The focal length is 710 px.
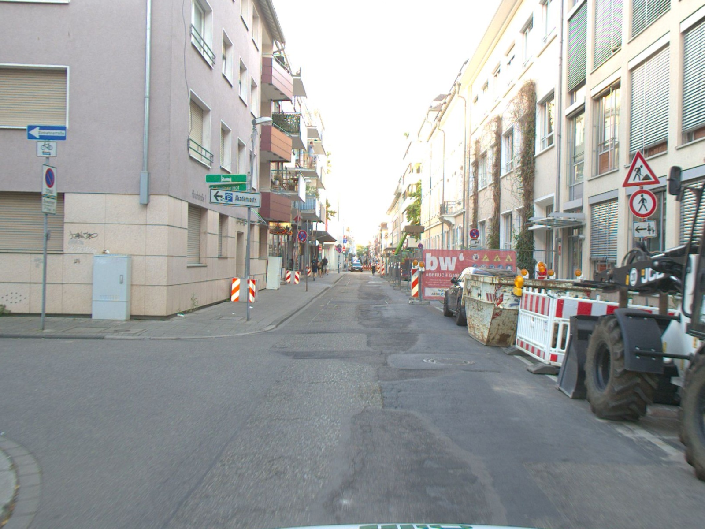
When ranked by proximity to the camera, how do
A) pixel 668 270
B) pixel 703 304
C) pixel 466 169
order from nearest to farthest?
pixel 703 304, pixel 668 270, pixel 466 169

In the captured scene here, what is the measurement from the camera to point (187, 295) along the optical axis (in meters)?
18.5

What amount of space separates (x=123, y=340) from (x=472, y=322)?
708cm

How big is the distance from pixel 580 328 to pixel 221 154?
16.2 metres

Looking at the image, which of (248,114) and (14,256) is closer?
(14,256)

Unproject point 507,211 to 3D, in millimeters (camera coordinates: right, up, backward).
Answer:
(7720, 2492, -35117)

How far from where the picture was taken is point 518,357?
11.4 metres

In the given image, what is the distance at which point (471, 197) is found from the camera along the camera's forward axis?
155 feet

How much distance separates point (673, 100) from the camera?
16.0 m

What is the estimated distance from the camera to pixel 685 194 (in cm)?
621

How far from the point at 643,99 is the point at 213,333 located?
39.6 ft

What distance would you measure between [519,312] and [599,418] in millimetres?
5633

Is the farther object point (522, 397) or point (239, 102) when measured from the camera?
point (239, 102)

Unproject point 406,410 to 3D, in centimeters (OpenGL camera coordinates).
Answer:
(55, -142, -726)

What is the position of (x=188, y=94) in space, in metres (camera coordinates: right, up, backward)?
(-4.14, 4.10, -18.13)

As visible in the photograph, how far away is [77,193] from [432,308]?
38.0 feet

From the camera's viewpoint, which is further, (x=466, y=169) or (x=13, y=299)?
(x=466, y=169)

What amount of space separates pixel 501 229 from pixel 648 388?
29147 millimetres

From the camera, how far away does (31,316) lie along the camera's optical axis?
659 inches

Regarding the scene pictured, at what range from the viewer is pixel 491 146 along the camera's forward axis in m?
39.9

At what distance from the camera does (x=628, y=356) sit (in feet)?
21.9

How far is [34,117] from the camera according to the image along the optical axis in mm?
16903

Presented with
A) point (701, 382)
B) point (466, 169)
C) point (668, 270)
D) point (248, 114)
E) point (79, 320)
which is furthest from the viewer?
point (466, 169)
